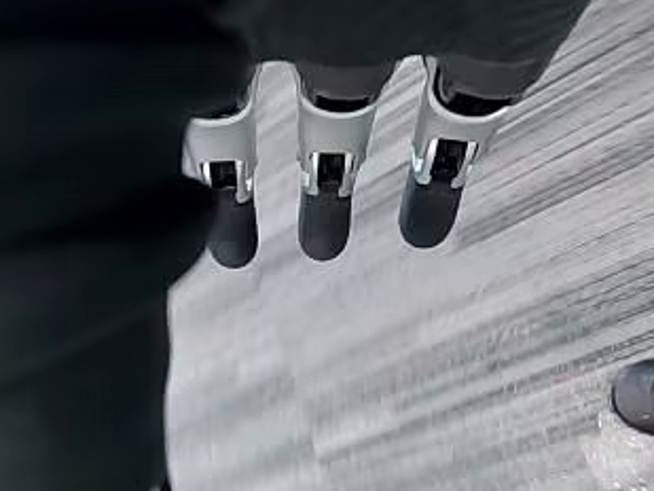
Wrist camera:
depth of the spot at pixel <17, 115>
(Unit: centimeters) Around 4.3 cm.
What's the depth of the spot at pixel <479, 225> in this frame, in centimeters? Depth: 63.8 cm.
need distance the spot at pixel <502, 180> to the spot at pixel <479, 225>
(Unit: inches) Straight line: 1.8 in.
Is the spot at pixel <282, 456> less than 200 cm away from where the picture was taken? yes
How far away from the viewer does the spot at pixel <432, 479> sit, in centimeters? Looks like 62.0 cm.
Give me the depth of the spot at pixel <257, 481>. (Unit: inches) Estimated at 27.8 in.
